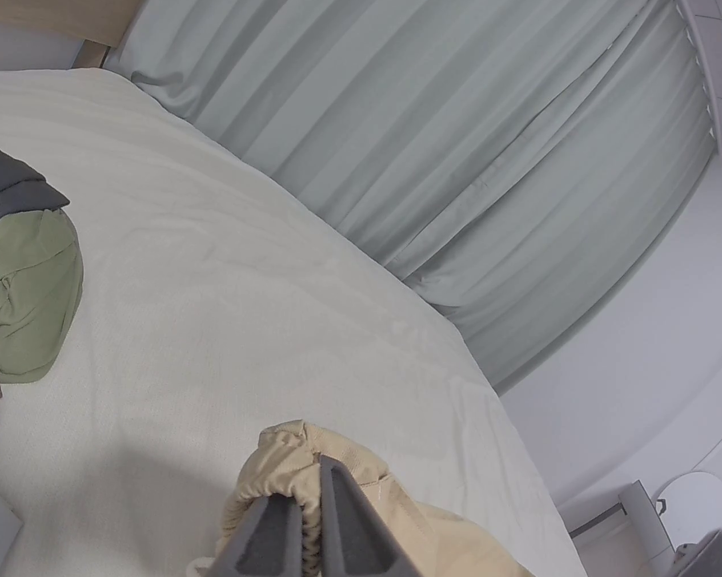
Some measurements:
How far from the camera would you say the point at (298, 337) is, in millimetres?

394 mm

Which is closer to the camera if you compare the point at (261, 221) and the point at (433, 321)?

the point at (261, 221)

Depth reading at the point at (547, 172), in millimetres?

1237 mm

